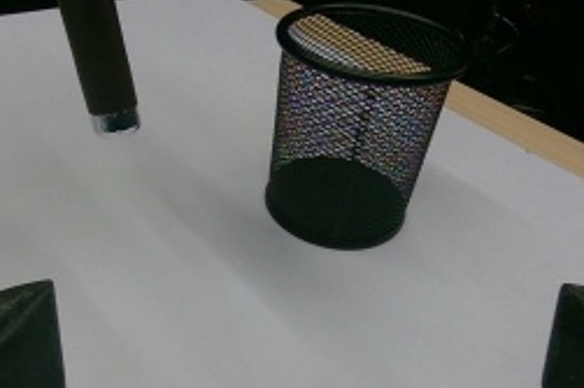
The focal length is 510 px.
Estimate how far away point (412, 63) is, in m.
0.260
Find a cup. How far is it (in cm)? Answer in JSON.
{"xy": [375, 135], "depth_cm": 22.3}
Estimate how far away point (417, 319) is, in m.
0.237
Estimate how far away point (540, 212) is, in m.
0.304
